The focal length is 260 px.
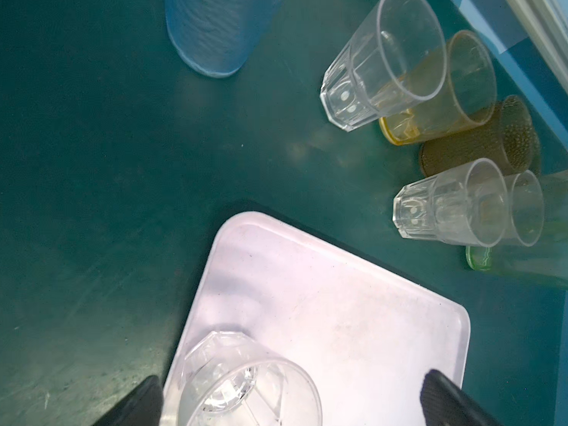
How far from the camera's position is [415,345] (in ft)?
1.019

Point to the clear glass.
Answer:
[247,393]

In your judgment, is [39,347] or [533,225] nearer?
[39,347]

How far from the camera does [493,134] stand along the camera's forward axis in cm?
25.9

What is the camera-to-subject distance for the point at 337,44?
0.972ft

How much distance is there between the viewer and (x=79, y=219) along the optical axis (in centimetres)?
17.9

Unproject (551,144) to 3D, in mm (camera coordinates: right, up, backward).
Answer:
(577, 138, -548)

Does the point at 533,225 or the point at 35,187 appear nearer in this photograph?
the point at 35,187

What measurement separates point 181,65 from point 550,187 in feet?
1.516

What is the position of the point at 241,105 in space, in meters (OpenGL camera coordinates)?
(-0.038, 0.088, -0.239)

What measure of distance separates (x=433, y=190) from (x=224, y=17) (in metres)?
0.233

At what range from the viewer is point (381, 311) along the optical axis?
0.950ft

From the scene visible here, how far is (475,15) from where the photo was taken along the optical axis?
1.382ft

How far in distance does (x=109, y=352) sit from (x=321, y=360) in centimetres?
18.2

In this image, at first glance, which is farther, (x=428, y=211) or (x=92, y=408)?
(x=428, y=211)

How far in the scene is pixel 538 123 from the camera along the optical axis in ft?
1.723

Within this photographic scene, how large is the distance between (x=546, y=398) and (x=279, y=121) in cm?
71.7

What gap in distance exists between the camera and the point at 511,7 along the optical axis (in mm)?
390
